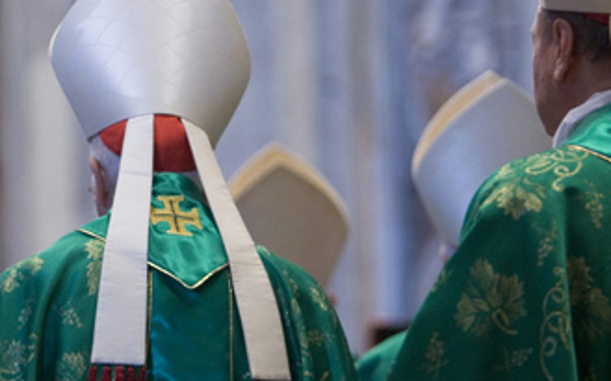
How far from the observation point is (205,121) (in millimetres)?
3337

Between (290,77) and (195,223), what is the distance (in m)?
5.98

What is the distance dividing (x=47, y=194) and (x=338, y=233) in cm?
788

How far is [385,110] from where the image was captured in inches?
345

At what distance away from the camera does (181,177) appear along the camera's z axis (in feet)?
10.7

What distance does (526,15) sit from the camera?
28.8 feet

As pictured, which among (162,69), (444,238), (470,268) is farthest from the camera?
(444,238)

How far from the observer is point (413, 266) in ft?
28.4

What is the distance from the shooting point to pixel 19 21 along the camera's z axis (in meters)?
13.7

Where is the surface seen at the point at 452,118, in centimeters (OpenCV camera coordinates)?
(33, -17, 443)

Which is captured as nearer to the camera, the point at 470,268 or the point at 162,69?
the point at 470,268

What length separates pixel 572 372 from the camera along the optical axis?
265 centimetres

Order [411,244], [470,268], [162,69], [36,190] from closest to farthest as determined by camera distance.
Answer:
[470,268] < [162,69] < [411,244] < [36,190]

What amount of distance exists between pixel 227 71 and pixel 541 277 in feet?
2.95

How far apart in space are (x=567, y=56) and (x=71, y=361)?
904mm

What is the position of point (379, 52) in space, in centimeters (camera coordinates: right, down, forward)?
(34, -63, 880)

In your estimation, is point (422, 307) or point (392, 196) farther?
point (392, 196)

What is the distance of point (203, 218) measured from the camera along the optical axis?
10.6 feet

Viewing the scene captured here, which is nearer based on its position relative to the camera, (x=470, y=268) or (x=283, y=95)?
(x=470, y=268)

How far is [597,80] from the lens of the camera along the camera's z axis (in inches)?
116

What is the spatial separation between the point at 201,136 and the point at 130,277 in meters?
0.34

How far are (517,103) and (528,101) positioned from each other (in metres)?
0.04

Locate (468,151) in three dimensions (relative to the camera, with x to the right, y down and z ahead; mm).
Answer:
(370, -89, 4400)
